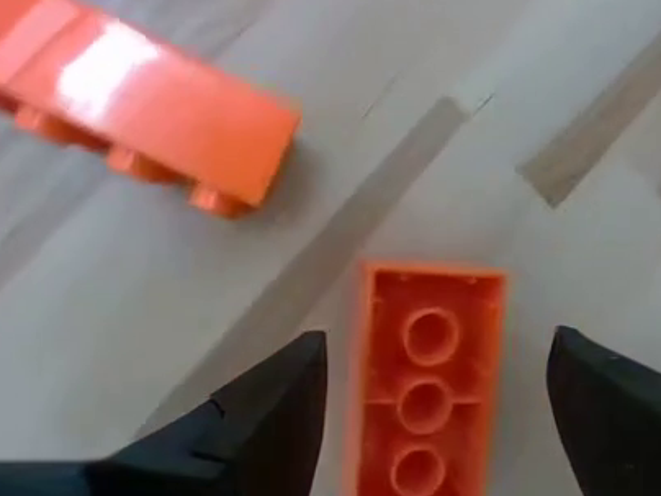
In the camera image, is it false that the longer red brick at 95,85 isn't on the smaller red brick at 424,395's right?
No

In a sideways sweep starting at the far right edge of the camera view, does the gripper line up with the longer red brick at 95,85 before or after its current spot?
After

